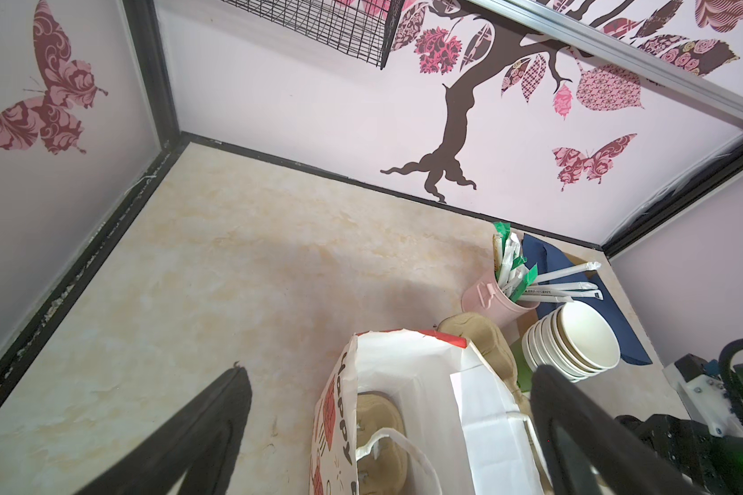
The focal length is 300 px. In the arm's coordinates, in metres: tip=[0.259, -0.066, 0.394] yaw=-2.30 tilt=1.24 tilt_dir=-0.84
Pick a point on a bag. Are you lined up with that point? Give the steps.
Bag: at (488, 447)
Spot straight below the gripper: (289, 483)
Error right in the picture ≈ 0.136 m
Error up in the picture ≈ 0.011 m
Picture right, in the arm's axes = (cos(yaw), sin(yaw)) = (cos(-2.30), sin(-2.30)) = (-0.666, -0.746)
Picture up, in the arm's axes = (-sin(yaw), cos(yaw)) = (0.746, -0.666)
Move = error right × picture right + error up × picture up = 0.136 × (-0.666, -0.746) + 0.011 × (0.746, -0.666) = (-0.082, -0.109) m
Goal = tip + move = (0.259, -0.066) + (-0.082, -0.109) = (0.177, -0.175) m
Distance to move = √((-0.082)² + (-0.109)²) = 0.136 m
Lined up (within 0.02 m)? 0.136 ≥ 0.02, so no
